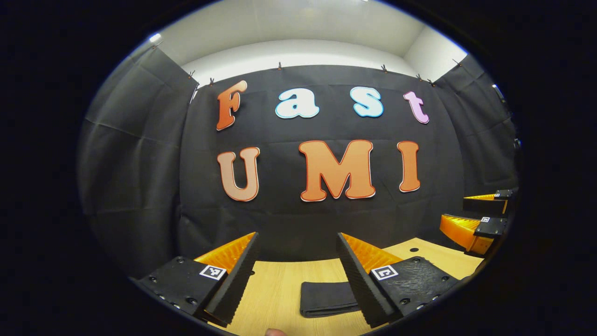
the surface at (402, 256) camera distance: 53.2 centimetres
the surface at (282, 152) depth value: 74.8 centimetres
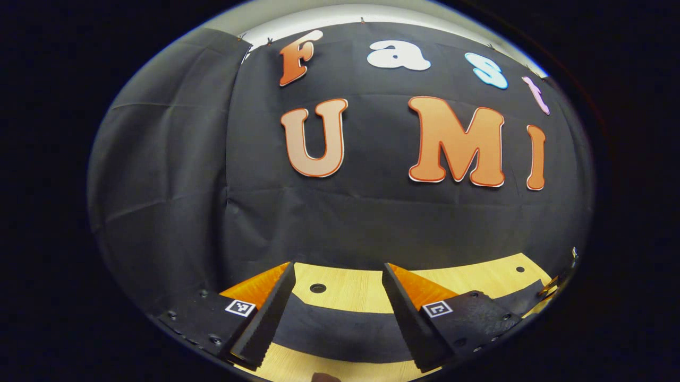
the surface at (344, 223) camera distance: 56.4 centimetres
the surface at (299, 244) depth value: 66.3 centimetres
